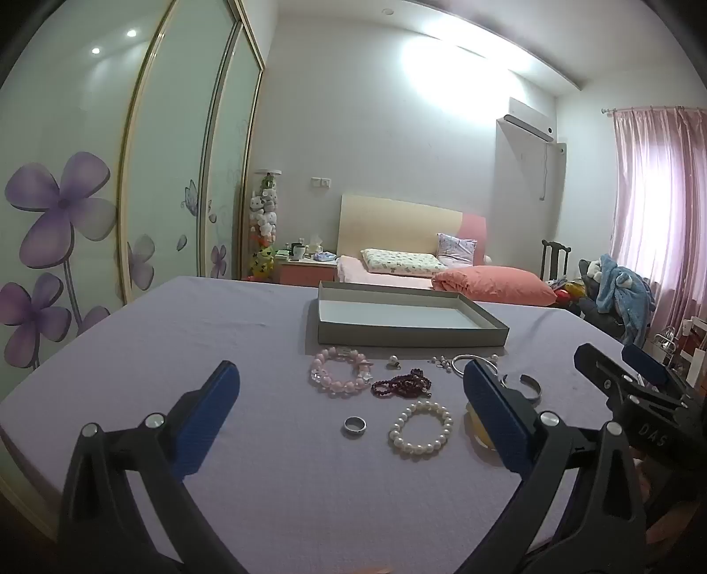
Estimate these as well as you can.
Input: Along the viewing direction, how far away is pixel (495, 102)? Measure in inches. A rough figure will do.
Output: 84 inches
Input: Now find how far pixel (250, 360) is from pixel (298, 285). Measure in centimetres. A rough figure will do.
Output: 184 centimetres
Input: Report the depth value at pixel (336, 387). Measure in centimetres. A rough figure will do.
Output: 28 centimetres
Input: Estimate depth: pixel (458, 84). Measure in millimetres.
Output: 2059 millimetres
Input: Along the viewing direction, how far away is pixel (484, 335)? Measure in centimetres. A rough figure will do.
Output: 40 centimetres
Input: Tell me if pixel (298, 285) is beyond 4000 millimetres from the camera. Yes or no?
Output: no
